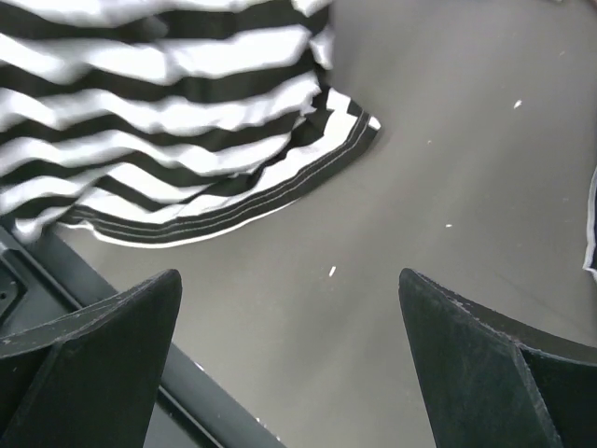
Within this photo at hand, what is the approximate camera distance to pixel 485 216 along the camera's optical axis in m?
0.26

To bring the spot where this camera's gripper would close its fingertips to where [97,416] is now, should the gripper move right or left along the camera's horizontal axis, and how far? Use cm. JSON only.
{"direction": "left", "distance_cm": 4.4}

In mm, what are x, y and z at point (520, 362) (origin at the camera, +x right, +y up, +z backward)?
(42, -26, -69)

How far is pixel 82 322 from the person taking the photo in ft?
0.29

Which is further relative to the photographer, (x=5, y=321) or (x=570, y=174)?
(x=5, y=321)

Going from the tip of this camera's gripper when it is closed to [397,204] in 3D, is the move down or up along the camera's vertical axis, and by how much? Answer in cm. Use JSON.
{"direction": "up", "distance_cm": 3.7}

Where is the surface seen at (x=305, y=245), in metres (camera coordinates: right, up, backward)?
(0.005, -0.014, -0.280)

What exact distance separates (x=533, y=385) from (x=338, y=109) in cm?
24.1

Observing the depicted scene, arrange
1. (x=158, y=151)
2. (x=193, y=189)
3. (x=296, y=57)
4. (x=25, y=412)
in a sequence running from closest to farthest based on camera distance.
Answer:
(x=25, y=412), (x=296, y=57), (x=158, y=151), (x=193, y=189)

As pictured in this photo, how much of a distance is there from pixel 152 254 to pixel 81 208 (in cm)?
7.0

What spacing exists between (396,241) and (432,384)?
6.36 inches

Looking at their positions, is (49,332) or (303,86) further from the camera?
(303,86)

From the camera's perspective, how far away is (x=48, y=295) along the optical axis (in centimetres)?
31.4

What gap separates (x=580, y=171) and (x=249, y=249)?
0.802 ft

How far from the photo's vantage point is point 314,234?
0.28 meters

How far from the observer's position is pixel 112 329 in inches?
3.65

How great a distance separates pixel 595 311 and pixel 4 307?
450 millimetres

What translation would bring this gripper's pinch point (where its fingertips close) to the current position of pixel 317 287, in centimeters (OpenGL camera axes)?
(1.8, -2.4, -12.2)

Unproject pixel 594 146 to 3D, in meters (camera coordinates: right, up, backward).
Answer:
(0.208, 0.057, -0.254)

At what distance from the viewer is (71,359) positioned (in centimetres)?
7.6

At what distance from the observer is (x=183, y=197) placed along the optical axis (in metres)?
0.28

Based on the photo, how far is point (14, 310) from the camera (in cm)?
31.4

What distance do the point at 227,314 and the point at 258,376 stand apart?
5.2 centimetres

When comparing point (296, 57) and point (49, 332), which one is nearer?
point (49, 332)

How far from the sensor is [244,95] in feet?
0.79

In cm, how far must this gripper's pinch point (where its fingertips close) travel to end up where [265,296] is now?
13.4

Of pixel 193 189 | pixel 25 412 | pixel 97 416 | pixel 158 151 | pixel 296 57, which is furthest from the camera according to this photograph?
pixel 193 189
